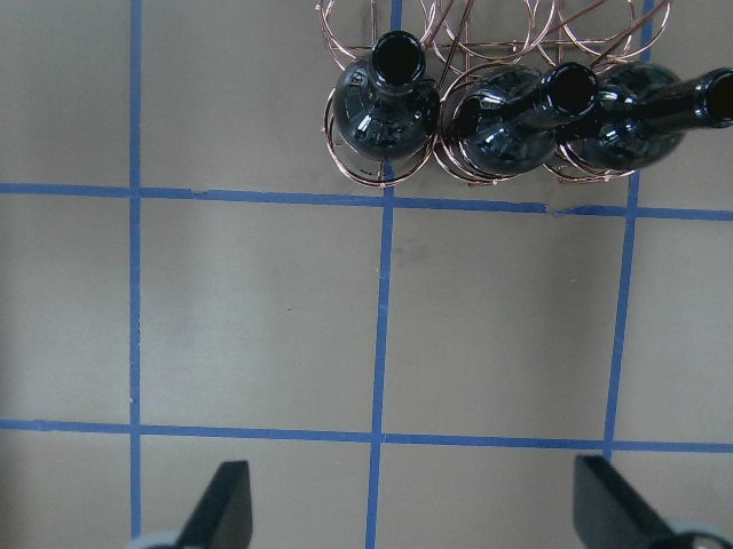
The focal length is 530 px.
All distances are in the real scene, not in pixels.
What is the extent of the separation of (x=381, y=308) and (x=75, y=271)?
0.303 metres

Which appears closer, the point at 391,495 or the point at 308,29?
the point at 308,29

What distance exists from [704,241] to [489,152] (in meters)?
0.306

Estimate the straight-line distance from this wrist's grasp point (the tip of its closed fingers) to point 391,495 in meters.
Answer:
0.424

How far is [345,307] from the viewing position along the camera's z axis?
0.524 metres

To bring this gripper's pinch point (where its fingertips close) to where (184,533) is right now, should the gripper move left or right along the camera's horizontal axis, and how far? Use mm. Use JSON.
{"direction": "left", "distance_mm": 50}

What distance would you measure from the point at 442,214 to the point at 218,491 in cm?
41.7

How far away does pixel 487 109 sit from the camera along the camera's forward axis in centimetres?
34.2

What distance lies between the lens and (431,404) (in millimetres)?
537

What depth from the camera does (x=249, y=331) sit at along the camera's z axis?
0.526 m

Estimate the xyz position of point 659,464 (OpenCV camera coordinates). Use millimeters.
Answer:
(297, 202, 547)

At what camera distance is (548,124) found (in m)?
0.288

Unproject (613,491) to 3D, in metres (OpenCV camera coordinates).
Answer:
(0.056, 0.051, 0.123)

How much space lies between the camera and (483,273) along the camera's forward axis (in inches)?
20.56

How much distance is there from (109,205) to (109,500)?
0.996 ft

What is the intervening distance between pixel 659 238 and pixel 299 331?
366mm

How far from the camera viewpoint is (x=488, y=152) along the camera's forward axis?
0.353 m

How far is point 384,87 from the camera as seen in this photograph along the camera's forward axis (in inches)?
10.17

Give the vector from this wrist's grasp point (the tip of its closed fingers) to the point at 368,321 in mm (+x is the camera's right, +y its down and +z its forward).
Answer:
(-16, -9, 367)

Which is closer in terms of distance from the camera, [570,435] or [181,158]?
[181,158]

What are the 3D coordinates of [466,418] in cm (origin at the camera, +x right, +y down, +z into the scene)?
(9.5, 15.0, 53.9)

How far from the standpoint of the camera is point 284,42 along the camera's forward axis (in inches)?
19.52

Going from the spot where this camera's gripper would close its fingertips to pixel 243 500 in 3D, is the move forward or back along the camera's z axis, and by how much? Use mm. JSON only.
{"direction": "back", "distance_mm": 23}

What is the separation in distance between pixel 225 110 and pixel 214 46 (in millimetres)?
59
